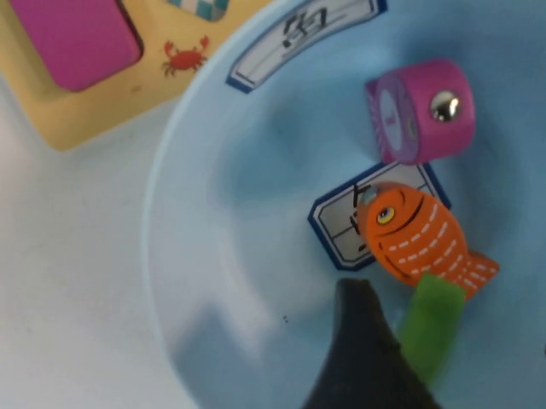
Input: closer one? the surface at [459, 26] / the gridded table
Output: No gridded table in view, so I can't say.
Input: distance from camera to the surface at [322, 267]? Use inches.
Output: 6.6 inches
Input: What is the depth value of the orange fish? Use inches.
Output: 5.9 inches
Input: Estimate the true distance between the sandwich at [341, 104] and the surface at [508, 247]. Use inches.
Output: I don't see a sandwich.
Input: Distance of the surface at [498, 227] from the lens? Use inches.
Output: 6.1 inches
